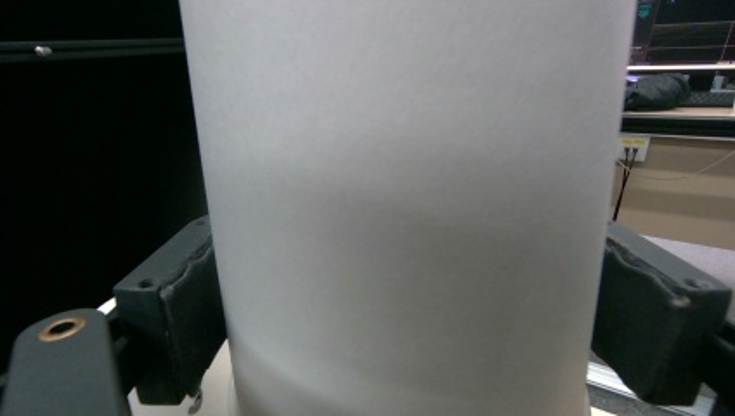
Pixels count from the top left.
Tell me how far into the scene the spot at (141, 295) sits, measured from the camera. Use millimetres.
62mm.

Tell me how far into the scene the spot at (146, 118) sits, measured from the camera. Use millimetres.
1010mm.

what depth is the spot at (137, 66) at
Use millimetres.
958mm.

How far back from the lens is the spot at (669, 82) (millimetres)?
1184mm.

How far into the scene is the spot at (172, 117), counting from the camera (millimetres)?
1073mm.

